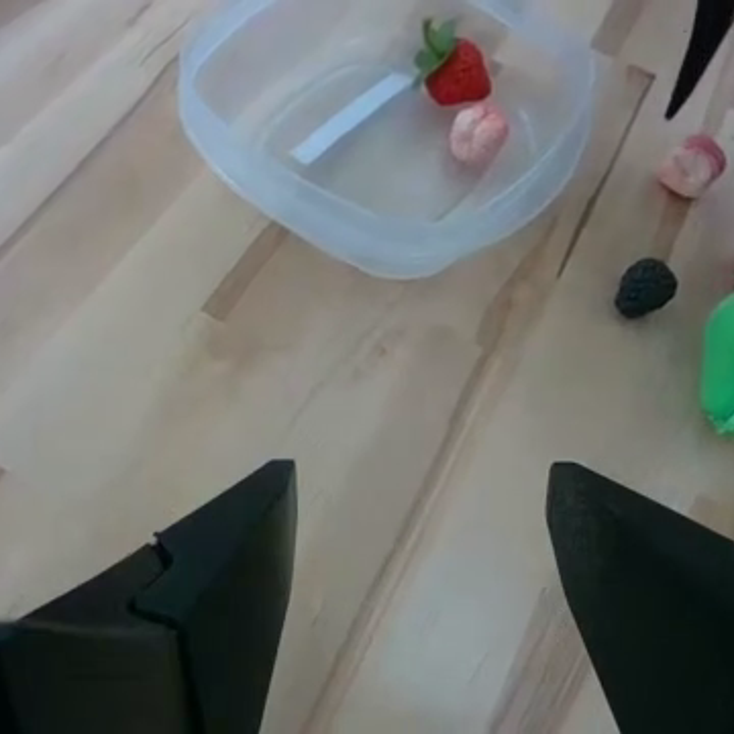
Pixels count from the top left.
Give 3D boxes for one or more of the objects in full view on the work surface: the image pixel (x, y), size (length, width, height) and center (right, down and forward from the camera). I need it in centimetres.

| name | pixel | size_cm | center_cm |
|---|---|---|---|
| toy blackberry | [649, 284] | [2.2, 2.0, 1.9] | [12.3, -3.3, 29.5] |

